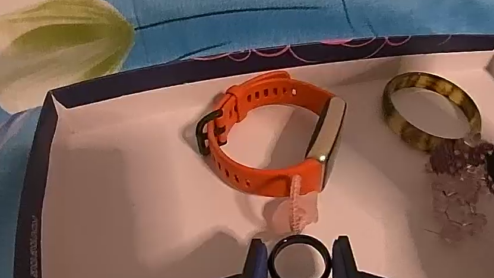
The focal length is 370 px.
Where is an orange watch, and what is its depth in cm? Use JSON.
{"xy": [275, 88], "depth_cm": 18.9}
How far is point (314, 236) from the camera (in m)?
0.148
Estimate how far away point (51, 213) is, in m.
0.129
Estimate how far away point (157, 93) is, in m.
0.176
